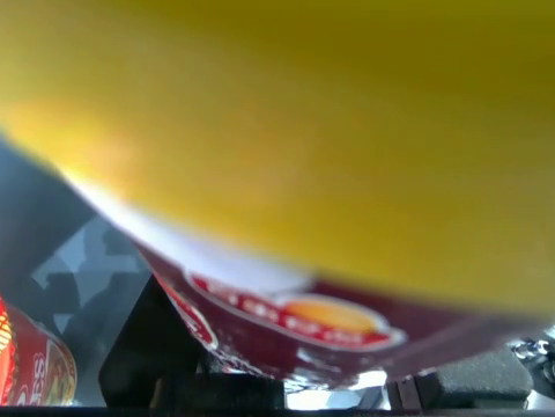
From the look of it, point (537,351) is 40 centimetres from the camera.
From the look of it, point (119,279) is 23 centimetres from the camera.
From the look of it, point (83,345) is 21 centimetres from the camera.
From the look of it, point (35,297) is 22 centimetres from the camera.
From the look of it, point (31,287) is 22 centimetres from the camera.
From the look of it, point (112,326) is 22 centimetres from the camera.
Looking through the camera, point (20,242) is about 23 centimetres away.
From point (119,279) to point (83,345) it is 4 centimetres.
